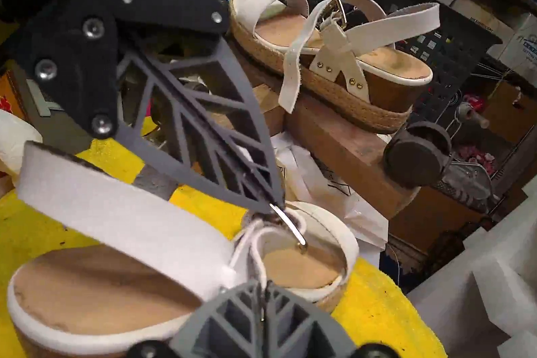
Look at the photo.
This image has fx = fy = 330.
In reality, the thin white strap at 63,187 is 18 mm wide.
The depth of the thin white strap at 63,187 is 84 mm.
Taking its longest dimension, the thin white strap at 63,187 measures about 77 mm.
